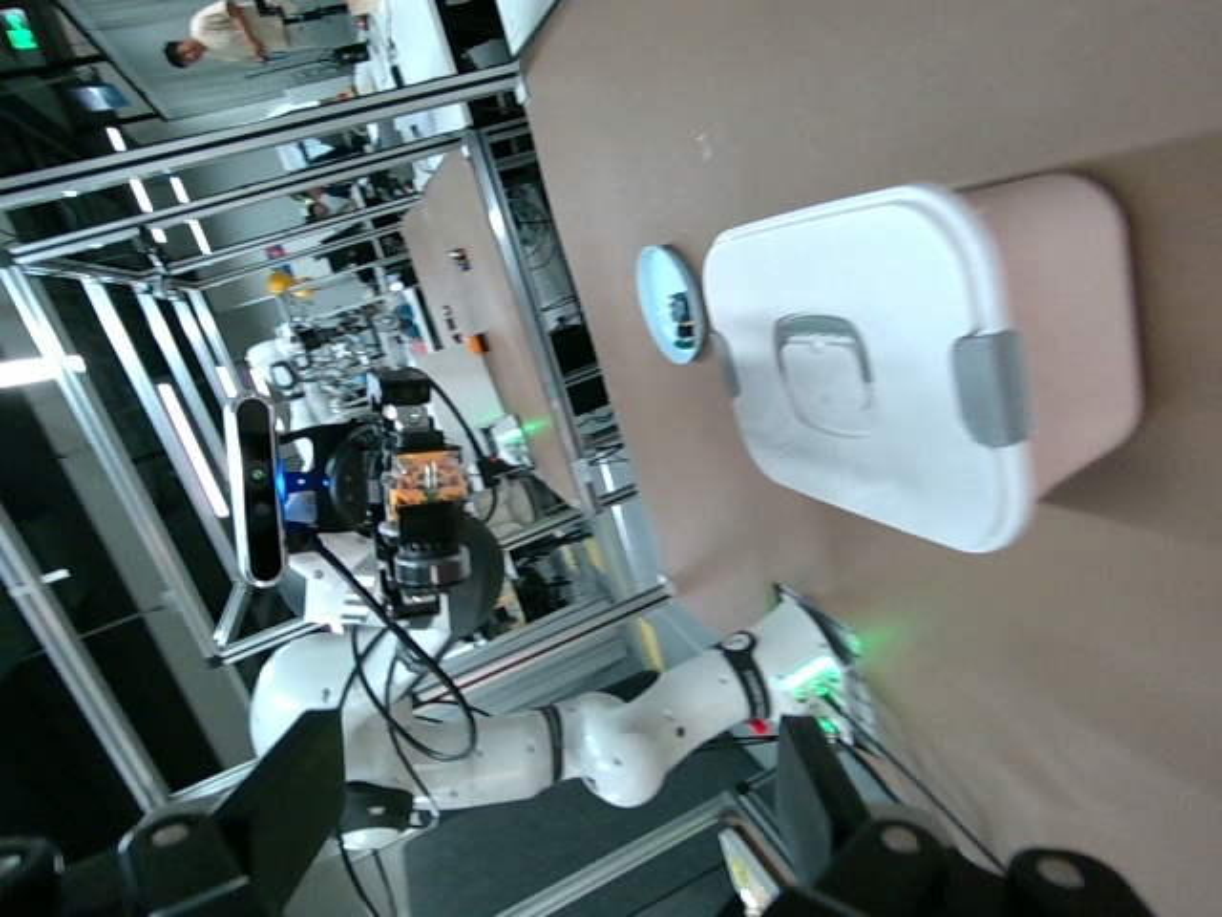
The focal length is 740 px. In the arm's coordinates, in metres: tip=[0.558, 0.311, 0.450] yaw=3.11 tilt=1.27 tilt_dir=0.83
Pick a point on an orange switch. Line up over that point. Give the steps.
Orange switch: pixel (421, 482)
Going straight down, the gripper lands: right of the image
Offset right in the image ≈ -0.178 m
Offset up in the image ≈ -0.125 m
Image right, in the arm's axes = (cos(yaw), sin(yaw)) = (cos(3.11), sin(3.11)) = (-1.000, 0.032)
Image up, in the arm's axes = (-sin(yaw), cos(yaw)) = (-0.032, -1.000)
Move = offset right × image right + offset up × image up = -0.178 × (-1.000, 0.032) + (-0.125) × (-0.032, -1.000) = (0.182, 0.119) m
New position = tip + move = (0.558, 0.311) + (0.182, 0.119) = (0.740, 0.430) m
Distance to move = √(0.182² + 0.119²) = 0.217 m
Lined up before the move (within 0.02 m)? 0.217 ≥ 0.02, so no
